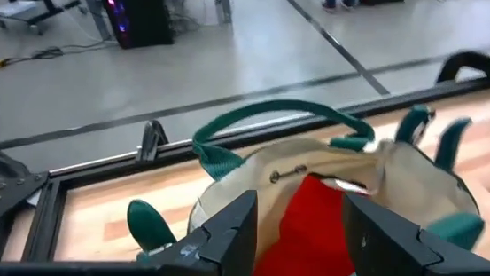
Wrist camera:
**Question:** If the goal is to get the bag located at x=408, y=182 nearer the photo's vertical midline, should I tap its left or right side?
A: right
B: left
**Answer:** A: right

**Question:** Suppose the handle located at x=220, y=160 was the goal and the gripper had been traveling to the left as the camera sees it. Has it overshot or stopped short?
A: overshot
B: stopped short
**Answer:** B: stopped short

